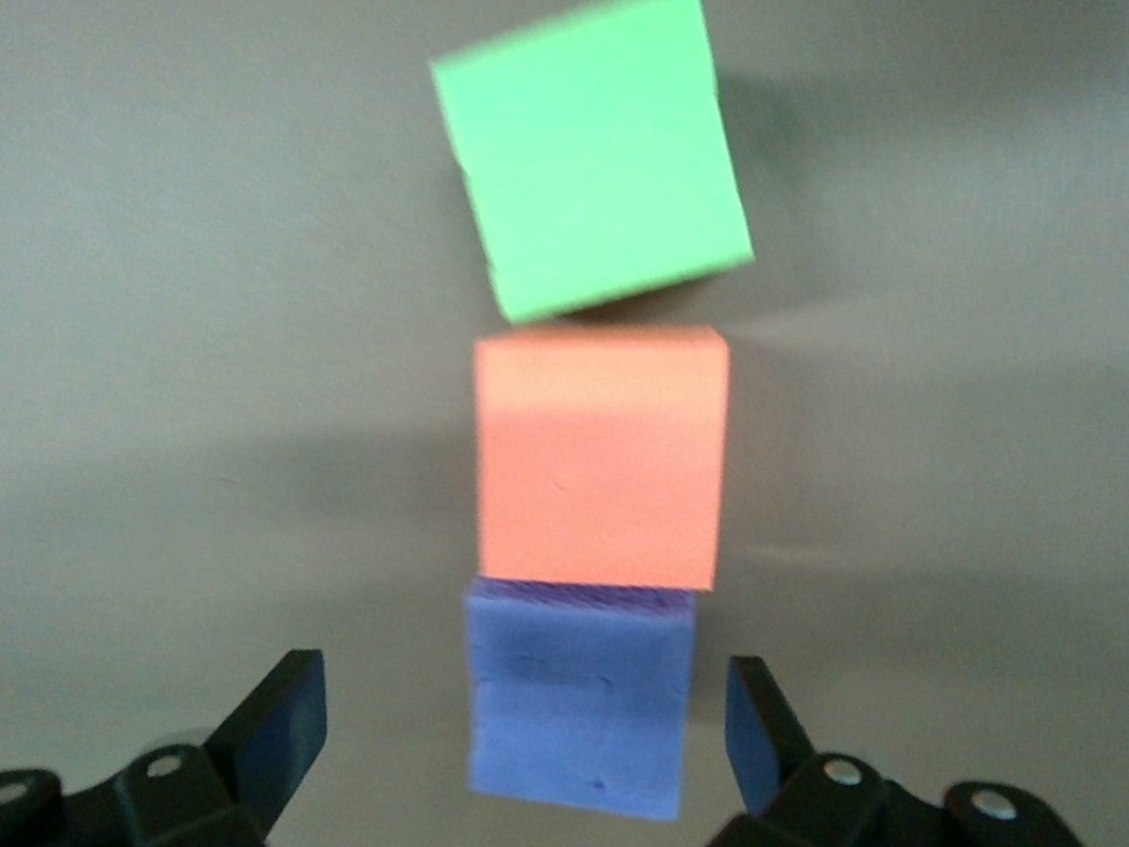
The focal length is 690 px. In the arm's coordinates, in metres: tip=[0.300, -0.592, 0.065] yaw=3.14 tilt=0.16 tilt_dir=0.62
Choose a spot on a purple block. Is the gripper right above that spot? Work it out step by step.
Purple block: at (579, 703)
Spot straight below the gripper: (536, 661)
Offset right in the image ≈ 0.010 m
Offset up in the image ≈ -0.011 m
Image right, in the arm's axes = (cos(yaw), sin(yaw)) = (cos(3.14), sin(3.14)) = (-1.000, 0.002)
Image up, in the arm's axes = (-sin(yaw), cos(yaw)) = (-0.002, -1.000)
Move = offset right × image right + offset up × image up = 0.010 × (-1.000, 0.002) + (-0.011) × (-0.002, -1.000) = (-0.010, 0.011) m
New position = tip + move = (0.300, -0.592) + (-0.010, 0.011) = (0.290, -0.581) m
Distance to move = √((-0.010)² + 0.011²) = 0.015 m
Lined up (within 0.02 m)? 0.015 < 0.02, so yes
